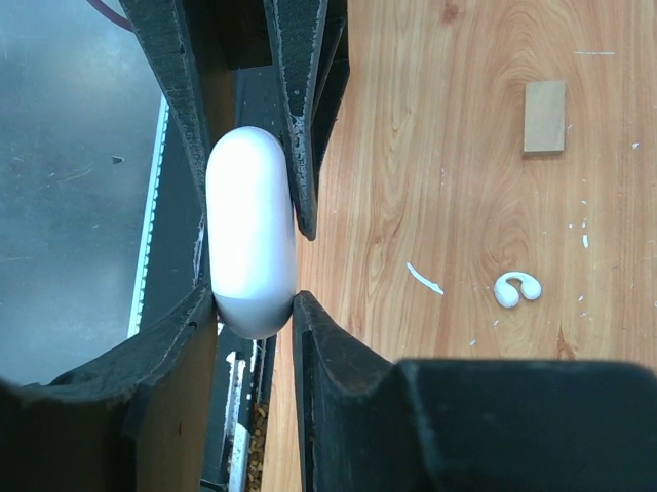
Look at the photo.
**Tell me the sideways offset of the small white curved earbud relative to the end effector. Report lengths in cm. Positive means right.**
16.4

**Depth of the small white curved earbud from the viewer? Report lengths in cm.**
29.3

